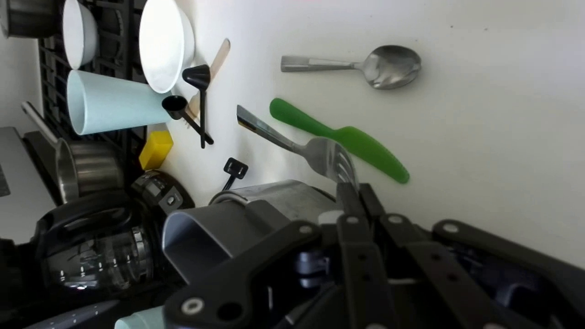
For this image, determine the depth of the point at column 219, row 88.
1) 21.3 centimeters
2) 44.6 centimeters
2)
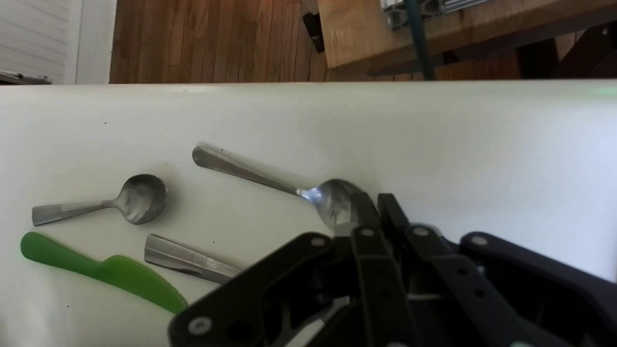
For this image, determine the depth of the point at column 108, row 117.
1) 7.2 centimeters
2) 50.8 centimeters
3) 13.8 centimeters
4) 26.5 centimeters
4)
